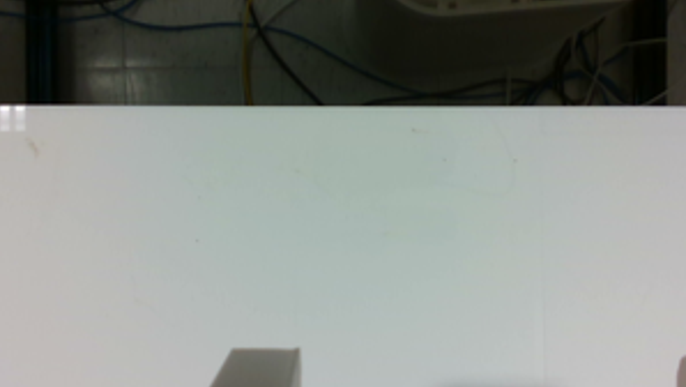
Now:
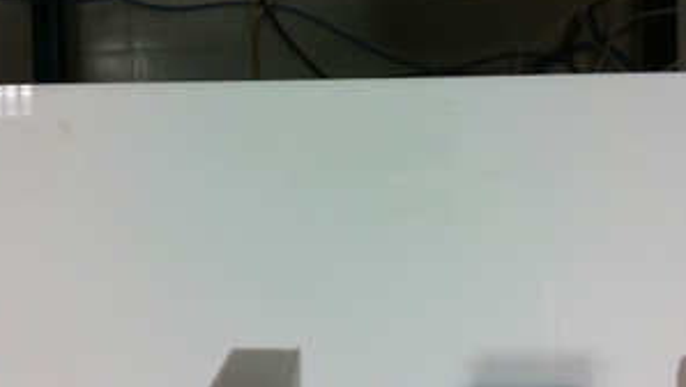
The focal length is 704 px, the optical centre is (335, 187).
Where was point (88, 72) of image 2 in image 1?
[80, 89]
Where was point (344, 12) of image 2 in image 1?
[336, 35]
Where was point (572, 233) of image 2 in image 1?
[538, 265]
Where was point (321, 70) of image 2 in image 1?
[312, 92]
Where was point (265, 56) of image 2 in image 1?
[258, 77]
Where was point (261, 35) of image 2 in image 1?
[253, 56]
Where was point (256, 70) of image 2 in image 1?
[248, 91]
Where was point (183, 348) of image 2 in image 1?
[146, 373]
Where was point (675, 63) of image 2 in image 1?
[663, 93]
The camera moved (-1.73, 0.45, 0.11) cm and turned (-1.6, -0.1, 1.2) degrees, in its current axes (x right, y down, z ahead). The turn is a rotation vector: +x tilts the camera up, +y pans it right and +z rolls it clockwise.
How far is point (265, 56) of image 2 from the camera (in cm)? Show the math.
Same point in image 1: (258, 77)
Lens distortion: small
Without the rotation = (258, 77) rotated by (1.6, 0.1, -1.2) degrees = (256, 58)
Shift in x = 256 - 265 = -9 px, too small to triangulate
Depth: about 130.0 cm
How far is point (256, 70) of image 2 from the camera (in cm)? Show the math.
Same point in image 1: (248, 91)
Lens distortion: small
Without the rotation = (248, 91) rotated by (1.6, 0.1, -1.2) degrees = (247, 73)
Shift in x = 247 - 256 = -9 px, too small to triangulate
Depth: about 130.0 cm
